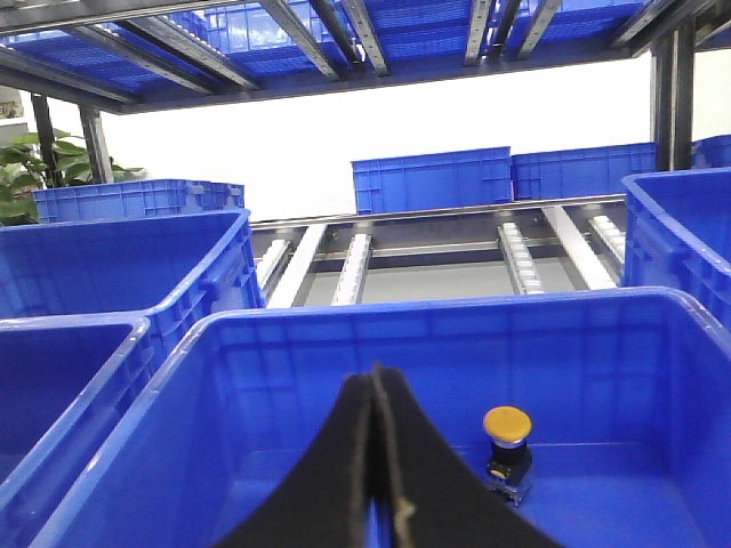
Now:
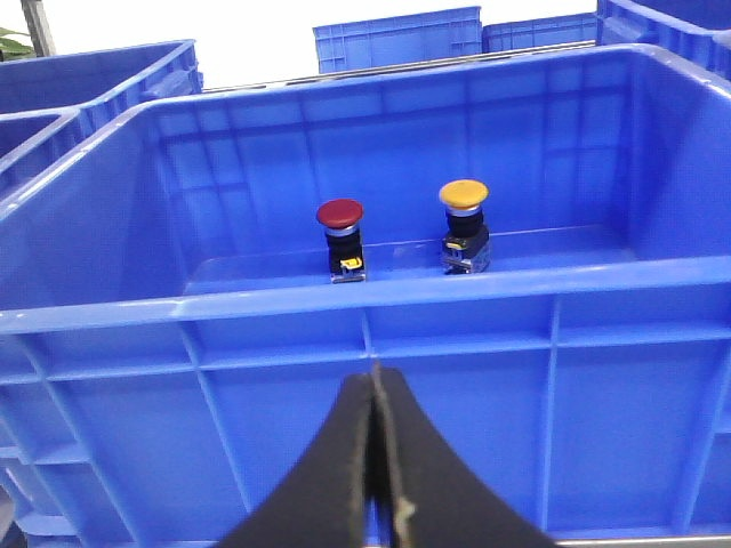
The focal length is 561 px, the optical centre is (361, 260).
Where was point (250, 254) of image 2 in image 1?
[295, 449]
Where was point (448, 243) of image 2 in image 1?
[491, 470]
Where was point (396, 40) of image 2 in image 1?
[430, 174]
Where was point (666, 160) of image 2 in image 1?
[706, 416]
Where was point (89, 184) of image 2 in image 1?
[159, 423]
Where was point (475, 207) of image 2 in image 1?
[519, 440]
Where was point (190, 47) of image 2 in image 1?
[245, 221]
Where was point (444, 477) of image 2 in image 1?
on the gripper
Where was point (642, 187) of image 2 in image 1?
[683, 426]
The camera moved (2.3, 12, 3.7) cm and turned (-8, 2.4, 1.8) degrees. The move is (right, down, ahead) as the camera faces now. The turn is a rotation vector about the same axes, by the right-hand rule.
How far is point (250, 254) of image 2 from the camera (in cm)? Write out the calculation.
Match in image 1: (295, 449)
Lens distortion: small
Without the rotation = (295, 449) rotated by (8, -2.4, -1.8) degrees = (278, 368)
Parallax in y = 368 - 254 = 114 px
Pixels from centre = 368 - 260 = 108 px
Depth = (focal length · move down - pixels from centre · move ahead) / parallax = (561 · 12 - 108 · 3.7) / 114 = (6732 - 399.6) / 114 = 6332.4 / 114 = 55.5 cm
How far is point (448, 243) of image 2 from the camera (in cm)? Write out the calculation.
Match in image 1: (491, 470)
Lens distortion: small
Without the rotation = (491, 470) rotated by (8, -2.4, -1.8) degrees = (467, 380)
Parallax in y = 380 - 243 = 137 px
Pixels from centre = 380 - 260 = 120 px
Depth = (focal length · move down - pixels from centre · move ahead) / parallax = (561 · 12 - 120 · 3.7) / 137 = (6732 - 444) / 137 = 6288 / 137 = 45.9 cm
